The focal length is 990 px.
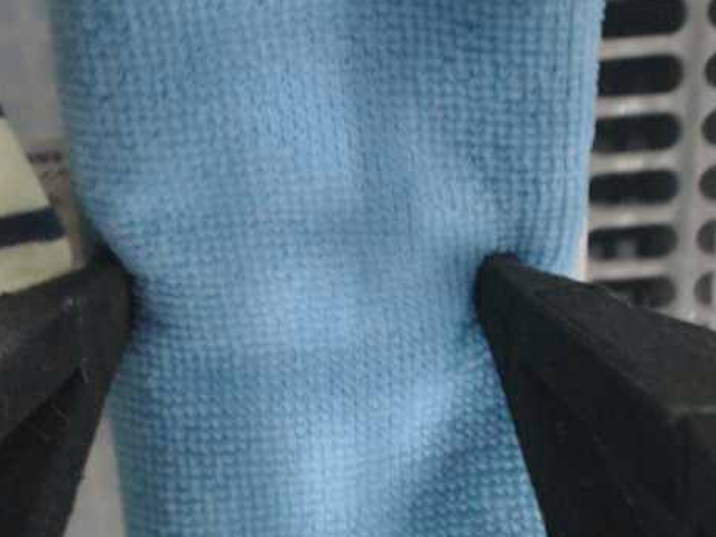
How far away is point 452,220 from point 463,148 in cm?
1.1

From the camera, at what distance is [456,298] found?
0.532 feet

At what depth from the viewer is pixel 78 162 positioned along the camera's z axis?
0.490ft

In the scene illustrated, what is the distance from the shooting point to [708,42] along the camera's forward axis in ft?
0.741

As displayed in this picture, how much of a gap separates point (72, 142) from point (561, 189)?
0.077m

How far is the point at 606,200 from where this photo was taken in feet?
0.782

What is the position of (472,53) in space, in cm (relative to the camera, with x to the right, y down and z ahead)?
(1.8, -3.3, 15.3)

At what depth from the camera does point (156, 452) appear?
0.162 m

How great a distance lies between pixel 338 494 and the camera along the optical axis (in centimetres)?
14.7

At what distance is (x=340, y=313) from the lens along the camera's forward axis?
0.502 ft

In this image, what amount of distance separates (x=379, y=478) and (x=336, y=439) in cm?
1.3

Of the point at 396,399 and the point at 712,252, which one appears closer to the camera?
the point at 396,399

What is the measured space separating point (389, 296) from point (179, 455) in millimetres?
43

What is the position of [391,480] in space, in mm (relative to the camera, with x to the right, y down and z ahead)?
(5, 33, 156)

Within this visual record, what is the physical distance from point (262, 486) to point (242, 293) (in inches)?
1.22

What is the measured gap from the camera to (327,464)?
0.476 ft

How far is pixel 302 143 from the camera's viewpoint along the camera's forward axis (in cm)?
14.8

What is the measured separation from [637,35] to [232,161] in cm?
11.5

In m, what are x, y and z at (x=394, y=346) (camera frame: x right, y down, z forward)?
(0.006, 0.013, 0.162)

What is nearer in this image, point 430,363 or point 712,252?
point 430,363

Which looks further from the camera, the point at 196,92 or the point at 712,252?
the point at 712,252
